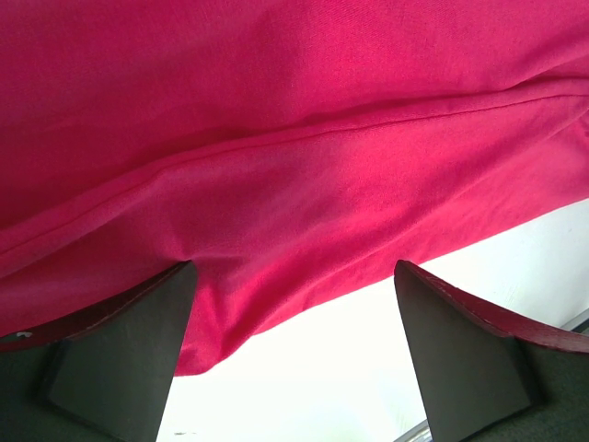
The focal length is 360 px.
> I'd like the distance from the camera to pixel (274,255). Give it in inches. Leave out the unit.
6.3
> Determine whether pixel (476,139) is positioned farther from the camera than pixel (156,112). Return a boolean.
True
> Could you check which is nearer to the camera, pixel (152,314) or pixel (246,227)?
pixel (152,314)
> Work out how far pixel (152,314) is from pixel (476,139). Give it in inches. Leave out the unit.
6.6
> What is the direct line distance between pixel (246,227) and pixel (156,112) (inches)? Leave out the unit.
2.0
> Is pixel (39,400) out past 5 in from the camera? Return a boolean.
False
